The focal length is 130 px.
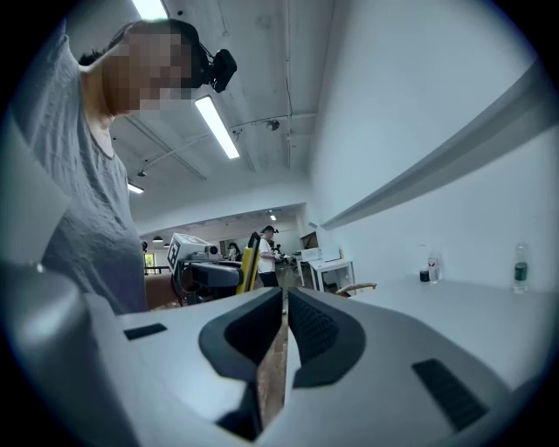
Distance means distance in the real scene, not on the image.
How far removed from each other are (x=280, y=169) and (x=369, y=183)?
2.608 metres

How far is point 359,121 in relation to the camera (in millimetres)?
874

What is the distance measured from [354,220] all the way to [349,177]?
23.75 inches

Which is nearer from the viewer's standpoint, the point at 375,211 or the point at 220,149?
the point at 375,211

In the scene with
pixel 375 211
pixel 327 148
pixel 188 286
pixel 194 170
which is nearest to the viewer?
pixel 188 286

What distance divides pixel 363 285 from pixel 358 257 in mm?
637

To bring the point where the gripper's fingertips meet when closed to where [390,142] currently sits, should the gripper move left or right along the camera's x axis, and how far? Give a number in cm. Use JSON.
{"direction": "right", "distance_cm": 70.1}

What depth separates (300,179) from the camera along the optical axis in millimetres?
3187

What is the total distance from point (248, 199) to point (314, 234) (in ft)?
6.219

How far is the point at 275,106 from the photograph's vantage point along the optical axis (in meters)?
1.682

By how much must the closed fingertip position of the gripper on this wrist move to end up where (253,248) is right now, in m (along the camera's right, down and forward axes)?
(-0.038, -0.016, 0.081)

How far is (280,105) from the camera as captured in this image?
1.677m

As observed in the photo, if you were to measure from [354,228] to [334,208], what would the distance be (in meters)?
0.430

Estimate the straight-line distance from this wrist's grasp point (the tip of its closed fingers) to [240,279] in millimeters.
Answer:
86

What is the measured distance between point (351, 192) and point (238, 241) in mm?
4222

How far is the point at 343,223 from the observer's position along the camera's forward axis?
1.953 meters

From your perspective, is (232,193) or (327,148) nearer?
(327,148)

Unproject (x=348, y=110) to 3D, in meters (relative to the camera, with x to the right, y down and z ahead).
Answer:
(0.603, -1.079, 0.960)

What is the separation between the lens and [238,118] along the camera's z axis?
5.607 ft

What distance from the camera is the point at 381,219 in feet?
3.657

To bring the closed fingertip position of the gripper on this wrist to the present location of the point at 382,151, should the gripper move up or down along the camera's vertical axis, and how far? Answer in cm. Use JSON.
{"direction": "up", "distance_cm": 56.8}

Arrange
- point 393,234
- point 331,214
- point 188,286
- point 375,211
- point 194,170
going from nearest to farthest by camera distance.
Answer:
point 188,286 → point 393,234 → point 375,211 → point 331,214 → point 194,170

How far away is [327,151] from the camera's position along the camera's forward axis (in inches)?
67.78

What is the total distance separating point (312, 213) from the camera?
2983 mm

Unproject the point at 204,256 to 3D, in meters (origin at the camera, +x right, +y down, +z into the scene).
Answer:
(-0.154, 0.064, 0.228)

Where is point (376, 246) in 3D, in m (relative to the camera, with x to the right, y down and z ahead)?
(0.979, 0.251, 1.231)

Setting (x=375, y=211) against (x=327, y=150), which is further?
(x=327, y=150)
